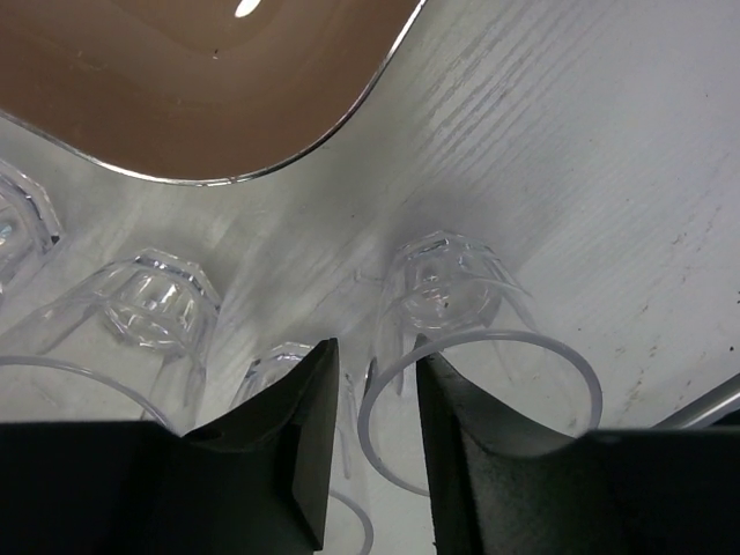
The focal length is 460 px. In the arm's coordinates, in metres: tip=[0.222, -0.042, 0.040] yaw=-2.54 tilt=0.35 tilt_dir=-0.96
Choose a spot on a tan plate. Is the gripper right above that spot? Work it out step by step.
Tan plate: pixel (208, 80)
Going straight down, the gripper lands at: (376, 288)
Offset right in the picture ≈ -0.050 m
Offset up in the picture ≈ 0.076 m
Picture right, in the arm's axes = (cos(yaw), sin(yaw)) = (cos(-2.54), sin(-2.54)) = (-0.824, -0.566)
Picture up, in the arm's axes = (-sin(yaw), cos(yaw)) = (0.566, -0.824)
Move = offset right * picture right + offset up * picture up = -0.050 * (-0.824, -0.566) + 0.076 * (0.566, -0.824) = (0.084, -0.034) m
Target = tip + move = (0.222, -0.042) + (0.084, -0.034) = (0.306, -0.076) m
Length of the move = sqrt(0.084^2 + (-0.034)^2) = 0.091 m
Lined up (within 0.02 m)? 0.091 >= 0.02, so no
